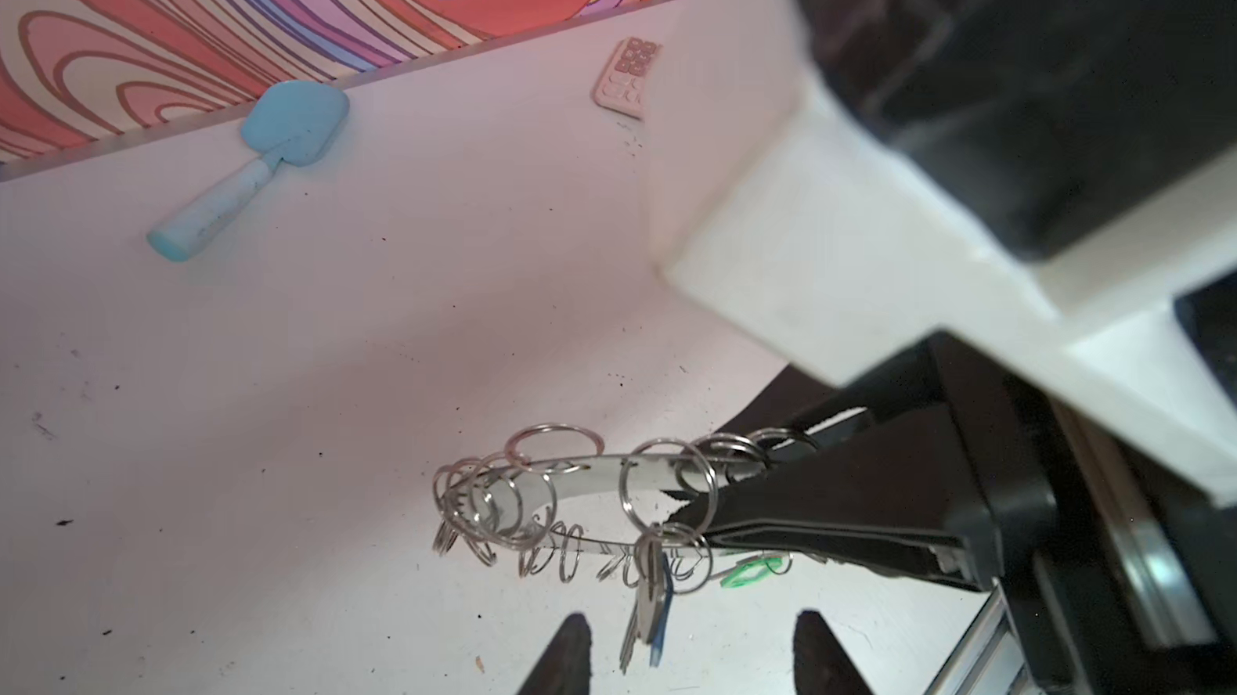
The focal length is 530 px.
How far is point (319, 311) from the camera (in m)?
0.410
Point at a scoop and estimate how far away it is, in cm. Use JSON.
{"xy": [290, 127], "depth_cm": 46.5}
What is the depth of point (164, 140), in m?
0.448
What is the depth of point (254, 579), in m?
0.327
